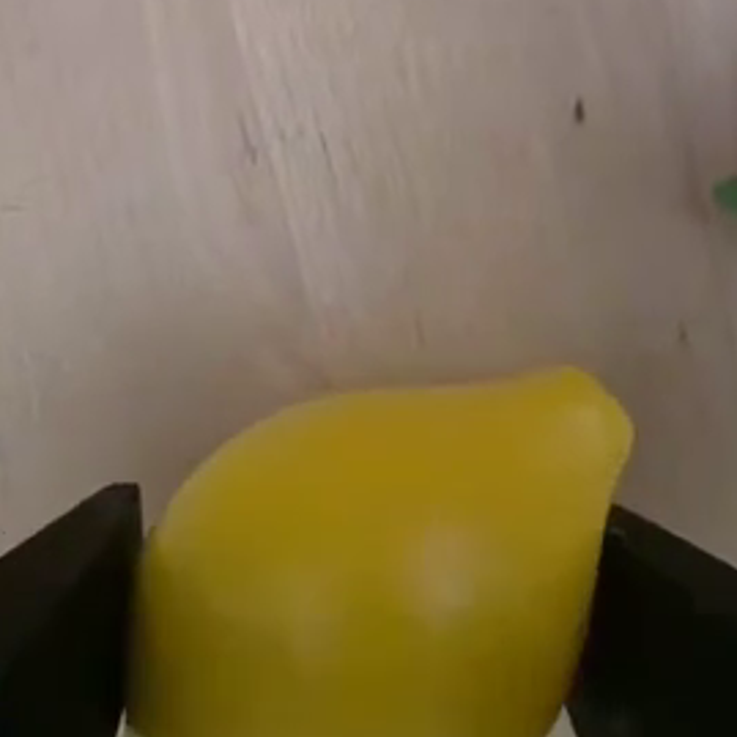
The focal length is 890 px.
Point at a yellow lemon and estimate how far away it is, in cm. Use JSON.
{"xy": [368, 595], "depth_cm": 7.3}
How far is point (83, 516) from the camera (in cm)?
9.2
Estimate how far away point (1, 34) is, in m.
0.105
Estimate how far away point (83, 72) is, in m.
0.103
